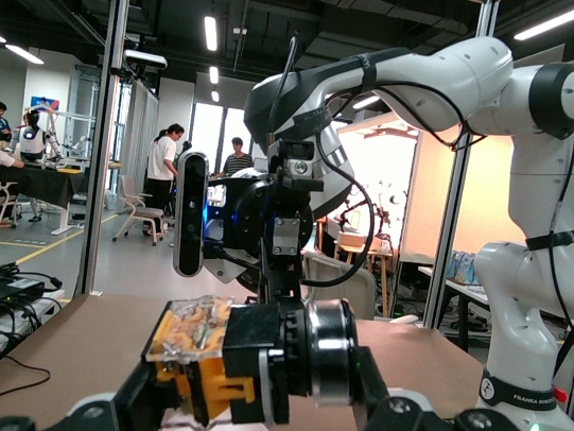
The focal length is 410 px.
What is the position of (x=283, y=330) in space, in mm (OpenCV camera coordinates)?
(-1, 38, 135)

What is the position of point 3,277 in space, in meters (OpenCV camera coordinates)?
(-0.799, 0.175, 1.153)

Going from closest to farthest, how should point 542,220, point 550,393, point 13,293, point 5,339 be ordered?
point 542,220 < point 550,393 < point 5,339 < point 13,293

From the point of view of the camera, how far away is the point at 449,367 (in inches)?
47.01

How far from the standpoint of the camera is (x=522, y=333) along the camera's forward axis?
0.773 m

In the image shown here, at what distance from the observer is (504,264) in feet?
2.613

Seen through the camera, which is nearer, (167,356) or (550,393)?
(167,356)

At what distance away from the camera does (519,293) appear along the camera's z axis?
2.508 ft

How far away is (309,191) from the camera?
0.422 m

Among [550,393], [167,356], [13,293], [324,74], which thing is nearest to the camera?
[167,356]

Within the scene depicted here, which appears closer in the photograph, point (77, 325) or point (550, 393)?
point (550, 393)

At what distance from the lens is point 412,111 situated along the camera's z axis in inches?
22.72

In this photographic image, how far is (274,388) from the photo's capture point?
12.8 centimetres

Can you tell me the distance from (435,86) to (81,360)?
90.4 centimetres

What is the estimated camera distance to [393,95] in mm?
568

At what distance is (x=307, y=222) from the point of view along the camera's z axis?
44.7 cm

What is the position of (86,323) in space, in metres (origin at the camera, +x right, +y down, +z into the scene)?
(-0.548, 0.294, 1.122)

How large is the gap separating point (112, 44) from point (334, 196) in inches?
42.13

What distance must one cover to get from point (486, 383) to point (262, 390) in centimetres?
85.2

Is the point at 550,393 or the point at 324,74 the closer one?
the point at 324,74

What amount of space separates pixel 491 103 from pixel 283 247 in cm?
41.1

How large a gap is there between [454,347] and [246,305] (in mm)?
1405

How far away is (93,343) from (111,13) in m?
0.967
